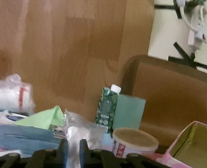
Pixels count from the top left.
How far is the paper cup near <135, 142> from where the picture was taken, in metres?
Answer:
approximately 0.242 metres
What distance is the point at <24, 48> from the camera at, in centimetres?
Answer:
approximately 42.4 centimetres
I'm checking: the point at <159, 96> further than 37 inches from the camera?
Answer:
no
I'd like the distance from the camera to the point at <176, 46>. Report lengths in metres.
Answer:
approximately 0.478 metres
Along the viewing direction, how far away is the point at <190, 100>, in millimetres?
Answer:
approximately 456 millimetres
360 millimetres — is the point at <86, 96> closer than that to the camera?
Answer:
no
